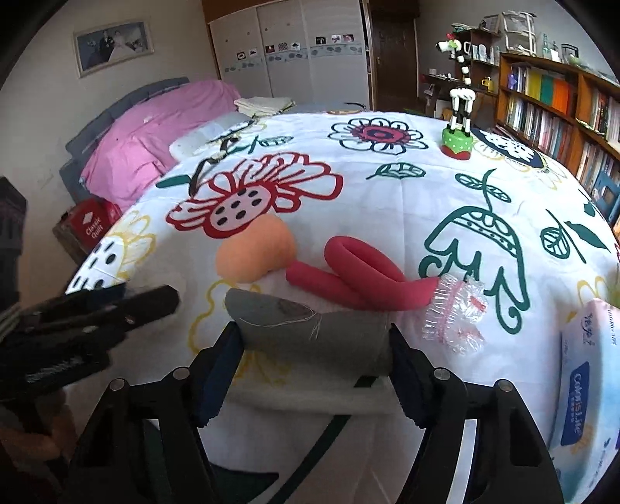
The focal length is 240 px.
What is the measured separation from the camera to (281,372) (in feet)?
0.395

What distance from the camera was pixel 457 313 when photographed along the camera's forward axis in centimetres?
10.7

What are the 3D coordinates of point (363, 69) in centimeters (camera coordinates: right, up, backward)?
(72.4, 263.7, -240.4)

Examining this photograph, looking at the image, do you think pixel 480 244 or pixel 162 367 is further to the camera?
pixel 480 244

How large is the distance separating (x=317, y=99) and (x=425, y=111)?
152.5 centimetres

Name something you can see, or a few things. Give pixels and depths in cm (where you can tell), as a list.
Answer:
- crumpled clear plastic wrapper (453, 314)
- folded red foam tube (364, 275): 13.1 cm
- peach sponge ball (255, 252): 14.2 cm
- tissue pack (584, 388)
- flowered quilt (388, 186): 21.4 cm

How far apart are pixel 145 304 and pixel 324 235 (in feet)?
0.442

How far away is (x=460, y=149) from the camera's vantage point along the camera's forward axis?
236mm

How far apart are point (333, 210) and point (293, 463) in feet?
0.612

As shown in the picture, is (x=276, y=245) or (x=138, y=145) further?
(x=138, y=145)

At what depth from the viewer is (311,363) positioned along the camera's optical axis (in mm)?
101

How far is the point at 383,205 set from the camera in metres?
0.197

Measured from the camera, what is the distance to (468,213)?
0.179 meters

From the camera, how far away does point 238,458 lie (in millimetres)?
90

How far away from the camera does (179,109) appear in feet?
4.169

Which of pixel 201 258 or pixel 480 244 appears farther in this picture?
pixel 201 258

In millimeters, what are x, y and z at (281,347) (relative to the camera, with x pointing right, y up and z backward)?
(-13, -37, -100)

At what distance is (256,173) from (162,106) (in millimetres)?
1760
